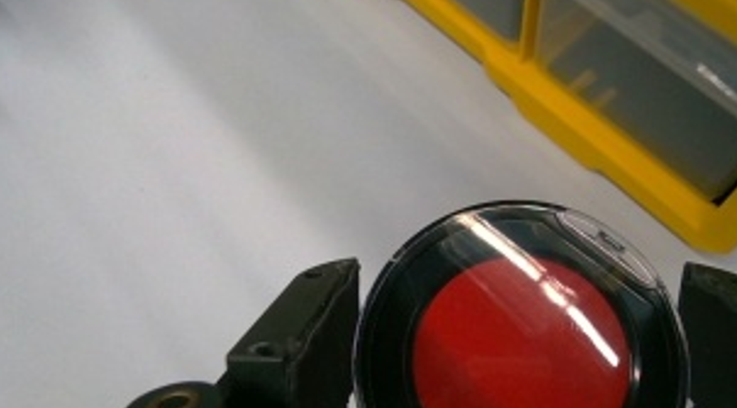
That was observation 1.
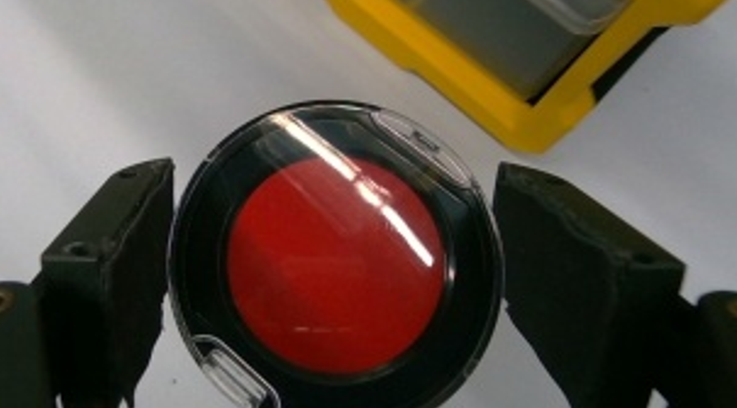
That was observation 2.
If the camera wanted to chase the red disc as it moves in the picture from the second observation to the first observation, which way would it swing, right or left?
right
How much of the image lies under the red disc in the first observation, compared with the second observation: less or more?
less
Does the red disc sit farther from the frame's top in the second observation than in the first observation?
no
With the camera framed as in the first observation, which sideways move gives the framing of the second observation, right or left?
right
